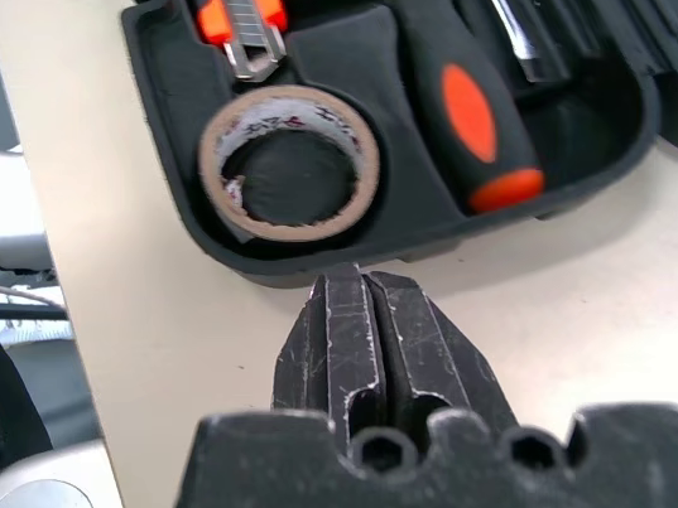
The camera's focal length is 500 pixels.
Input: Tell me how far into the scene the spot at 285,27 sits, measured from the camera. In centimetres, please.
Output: 17.9 cm from the camera.
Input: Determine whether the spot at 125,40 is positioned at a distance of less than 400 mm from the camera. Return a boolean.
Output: true
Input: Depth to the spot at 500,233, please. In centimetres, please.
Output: The depth is 16.1 cm.
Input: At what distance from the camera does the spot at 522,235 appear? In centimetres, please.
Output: That's 16.0 cm.
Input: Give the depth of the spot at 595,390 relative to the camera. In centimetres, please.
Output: It's 14.5 cm away.
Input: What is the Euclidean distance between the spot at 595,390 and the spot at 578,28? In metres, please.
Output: Approximately 0.113 m.
